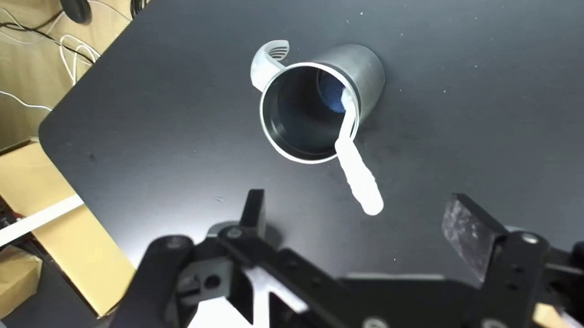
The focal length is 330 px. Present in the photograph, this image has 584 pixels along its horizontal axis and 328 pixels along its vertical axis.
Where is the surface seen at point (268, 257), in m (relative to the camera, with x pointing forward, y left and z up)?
(0.095, 0.007, -0.026)

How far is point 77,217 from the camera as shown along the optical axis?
1454mm

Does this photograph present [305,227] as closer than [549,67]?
No

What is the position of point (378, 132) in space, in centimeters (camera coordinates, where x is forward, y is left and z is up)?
(49.9, -12.6, 5.0)

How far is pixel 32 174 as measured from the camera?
1.480 meters

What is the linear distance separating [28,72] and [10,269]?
1043mm

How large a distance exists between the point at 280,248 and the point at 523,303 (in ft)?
1.889

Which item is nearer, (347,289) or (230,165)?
(347,289)

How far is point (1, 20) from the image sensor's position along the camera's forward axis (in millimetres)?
1698

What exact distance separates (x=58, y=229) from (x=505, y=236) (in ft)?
5.478

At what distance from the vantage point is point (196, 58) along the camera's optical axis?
1.792ft

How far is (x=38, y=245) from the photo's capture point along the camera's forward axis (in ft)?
4.483

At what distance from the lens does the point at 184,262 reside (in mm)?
99

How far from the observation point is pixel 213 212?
0.653 meters

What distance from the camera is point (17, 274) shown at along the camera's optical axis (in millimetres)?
1321

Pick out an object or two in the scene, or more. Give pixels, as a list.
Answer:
- white twisted rod (358, 177)
- flask (360, 72)

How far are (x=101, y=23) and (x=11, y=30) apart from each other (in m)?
0.592

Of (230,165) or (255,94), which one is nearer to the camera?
(255,94)
